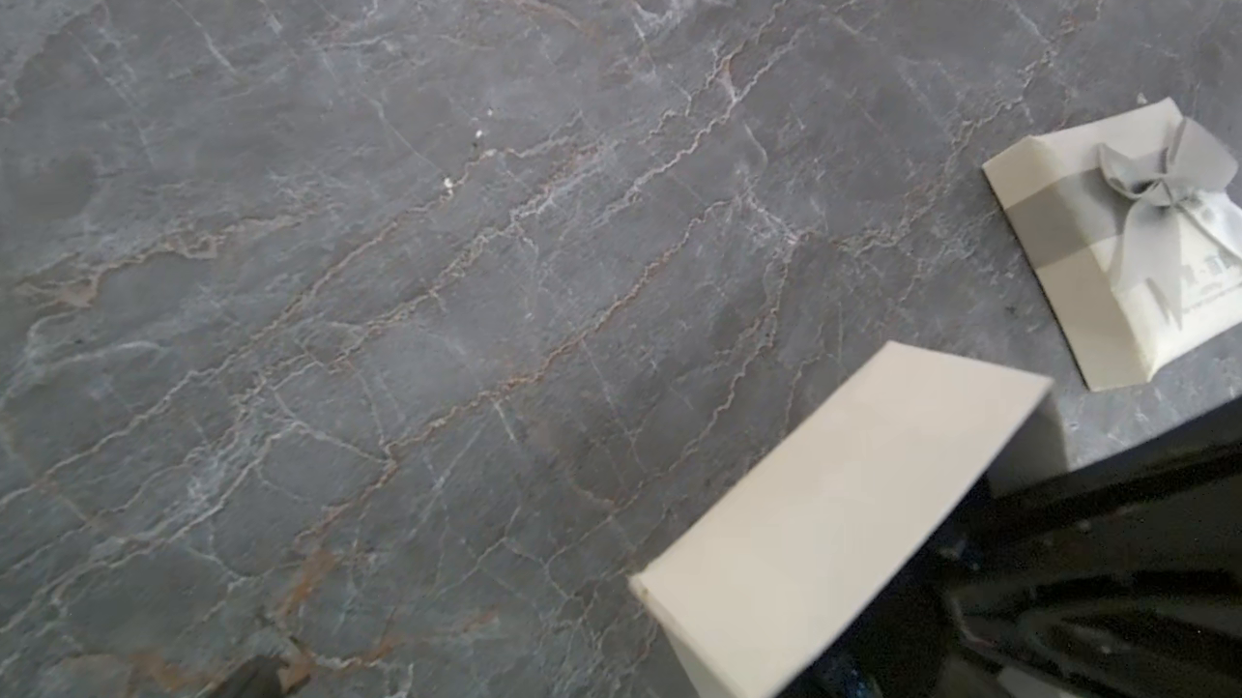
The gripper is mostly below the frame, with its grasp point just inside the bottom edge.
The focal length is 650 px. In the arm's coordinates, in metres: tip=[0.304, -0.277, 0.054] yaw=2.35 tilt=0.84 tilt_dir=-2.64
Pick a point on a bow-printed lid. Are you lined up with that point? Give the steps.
Bow-printed lid: at (1137, 243)
Spot straight below the gripper: (548, 650)
Error right in the image ≈ 0.166 m
Error up in the image ≈ 0.098 m
Image right, in the arm's axes = (cos(yaw), sin(yaw)) = (cos(2.35), sin(2.35)) = (-0.703, 0.711)
Image up, in the arm's axes = (-sin(yaw), cos(yaw)) = (-0.711, -0.703)
Move = error right × image right + error up × image up = 0.166 × (-0.703, 0.711) + 0.098 × (-0.711, -0.703) = (-0.186, 0.049) m
New position = tip + move = (0.304, -0.277) + (-0.186, 0.049) = (0.118, -0.228) m
Distance to move = √((-0.186)² + 0.049²) = 0.192 m
Lined up (within 0.02 m)? 0.192 ≥ 0.02, so no
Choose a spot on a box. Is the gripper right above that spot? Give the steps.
Box: at (823, 521)
Spot straight below the gripper: (548, 650)
Error right in the image ≈ 0.034 m
Error up in the image ≈ 0.023 m
Image right, in the arm's axes = (cos(yaw), sin(yaw)) = (cos(2.35), sin(2.35)) = (-0.703, 0.711)
Image up, in the arm's axes = (-sin(yaw), cos(yaw)) = (-0.711, -0.703)
Move = error right × image right + error up × image up = 0.034 × (-0.703, 0.711) + 0.023 × (-0.711, -0.703) = (-0.040, 0.008) m
New position = tip + move = (0.304, -0.277) + (-0.040, 0.008) = (0.264, -0.269) m
Distance to move = √((-0.040)² + 0.008²) = 0.041 m
Lined up (within 0.02 m)? 0.041 ≥ 0.02, so no
